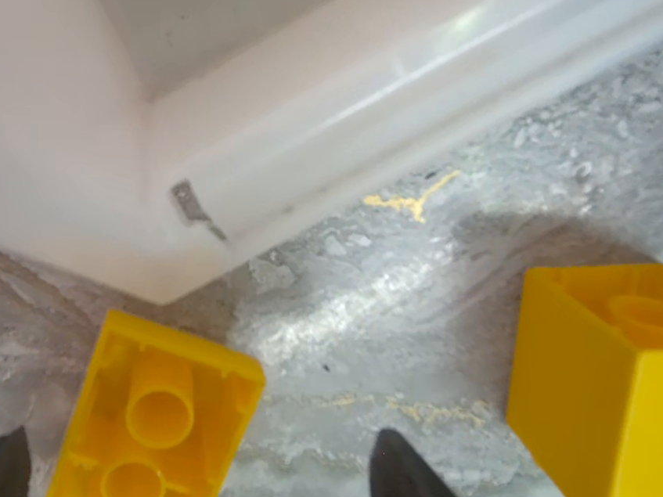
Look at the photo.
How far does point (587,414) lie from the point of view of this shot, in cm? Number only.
12.2
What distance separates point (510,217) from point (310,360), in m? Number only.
0.054
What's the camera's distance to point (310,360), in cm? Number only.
13.2
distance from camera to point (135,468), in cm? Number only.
10.7
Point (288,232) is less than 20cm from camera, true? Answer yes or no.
yes
